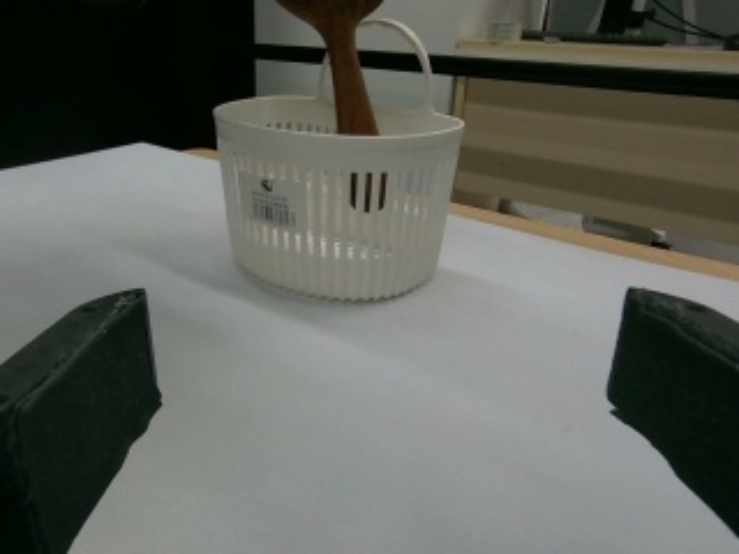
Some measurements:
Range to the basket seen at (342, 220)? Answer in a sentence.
The picture puts the basket seen at (342, 220) at a depth of 28.3 cm.

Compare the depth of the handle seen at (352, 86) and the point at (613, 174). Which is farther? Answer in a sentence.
Of the handle seen at (352, 86) and the point at (613, 174), the more remote from the camera is the point at (613, 174).

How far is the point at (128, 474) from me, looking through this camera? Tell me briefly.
The point at (128, 474) is at a depth of 18.2 cm.

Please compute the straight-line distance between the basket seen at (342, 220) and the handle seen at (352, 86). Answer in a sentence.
Taking depth into account, the basket seen at (342, 220) and the handle seen at (352, 86) are 9.2 cm apart.

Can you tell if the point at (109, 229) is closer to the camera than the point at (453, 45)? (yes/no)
Yes.

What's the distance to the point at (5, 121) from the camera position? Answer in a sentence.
The point at (5, 121) has a depth from the camera of 95.8 cm.

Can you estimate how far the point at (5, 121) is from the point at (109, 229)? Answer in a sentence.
The direct distance between the point at (109, 229) and the point at (5, 121) works out to 82.2 cm.

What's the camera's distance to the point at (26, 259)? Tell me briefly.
The depth of the point at (26, 259) is 33.3 cm.

